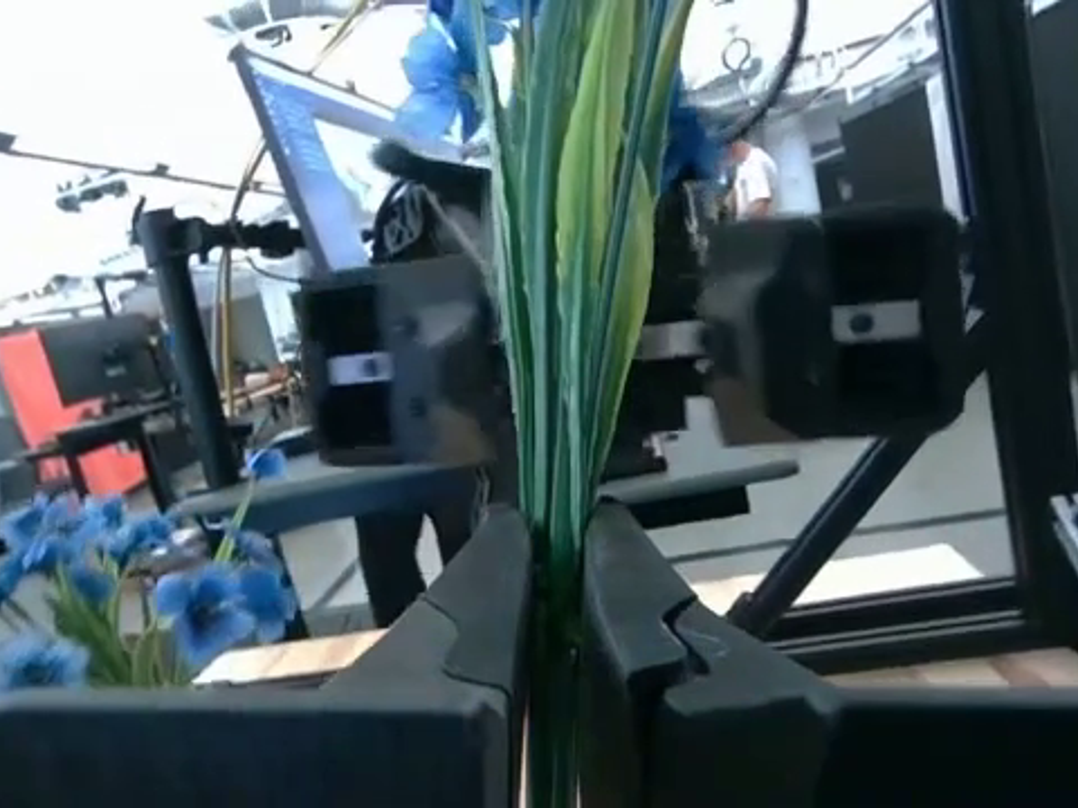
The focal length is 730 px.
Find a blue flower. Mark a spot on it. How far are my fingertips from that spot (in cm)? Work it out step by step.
Where the fingertips would meet: at (536, 538), depth ≈ 11.0 cm
Blue flower: at (196, 595), depth ≈ 25.3 cm
Ahead = object depth − fingertip depth = 25.3 − 11.0 = 14.3 cm
Right of the fingertips ≈ -10.5 cm
Down from the fingertips ≈ 4.5 cm
Total distance = √(ahead² + right² + down²) = √(14.3² + (-10.5)² + 4.5²) = 18.3 cm
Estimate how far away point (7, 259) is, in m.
4.683
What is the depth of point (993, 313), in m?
0.465
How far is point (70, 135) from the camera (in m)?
3.800
